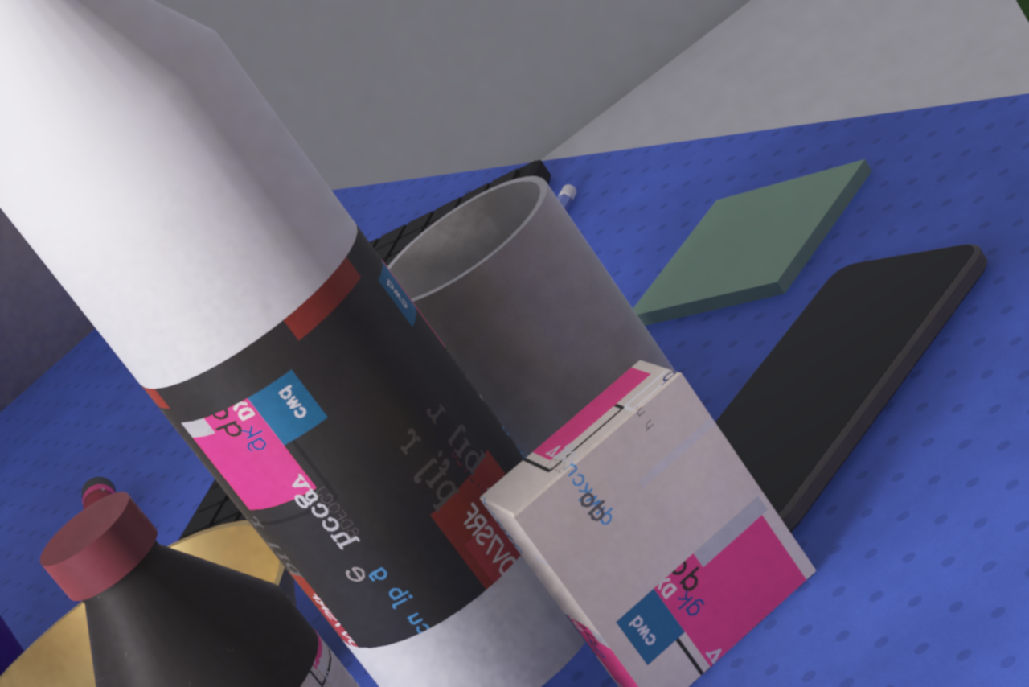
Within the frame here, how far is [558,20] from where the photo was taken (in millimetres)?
3597

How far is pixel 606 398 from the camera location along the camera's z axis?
695mm

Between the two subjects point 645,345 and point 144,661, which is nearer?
point 144,661

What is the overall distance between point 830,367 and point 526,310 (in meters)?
0.110

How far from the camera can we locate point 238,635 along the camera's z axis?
61.0 cm

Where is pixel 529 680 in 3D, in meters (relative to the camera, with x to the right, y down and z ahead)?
(0.005, 0.112, 0.750)

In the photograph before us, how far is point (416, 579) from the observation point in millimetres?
732

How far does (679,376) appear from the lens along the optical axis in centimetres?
68.0

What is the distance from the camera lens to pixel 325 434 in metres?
0.712

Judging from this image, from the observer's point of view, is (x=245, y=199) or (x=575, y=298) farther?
(x=575, y=298)

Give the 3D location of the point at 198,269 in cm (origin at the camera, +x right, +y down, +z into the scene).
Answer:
(-9.7, -2.3, 68.9)

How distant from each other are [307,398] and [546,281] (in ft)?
0.438

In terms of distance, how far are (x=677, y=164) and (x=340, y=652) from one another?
34.2 centimetres

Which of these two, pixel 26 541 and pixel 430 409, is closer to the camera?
pixel 430 409

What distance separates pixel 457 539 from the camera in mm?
732

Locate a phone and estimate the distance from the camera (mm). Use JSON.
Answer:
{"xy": [842, 369], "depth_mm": 794}

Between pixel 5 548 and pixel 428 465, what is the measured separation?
1.833 ft

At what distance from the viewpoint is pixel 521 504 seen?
66.8cm
